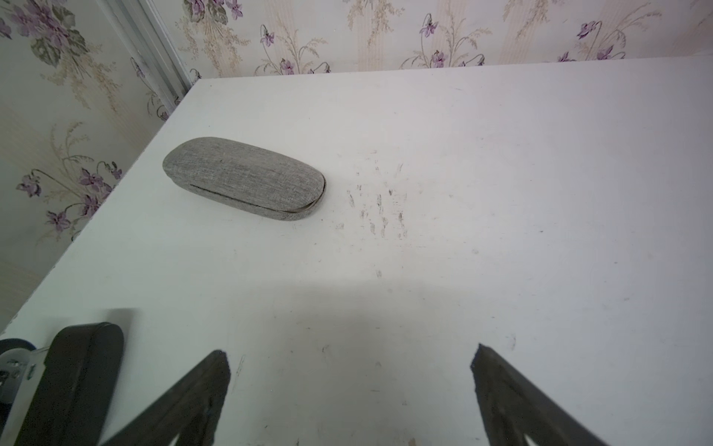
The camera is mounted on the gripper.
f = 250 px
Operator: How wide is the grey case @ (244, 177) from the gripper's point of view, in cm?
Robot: 6.4 centimeters
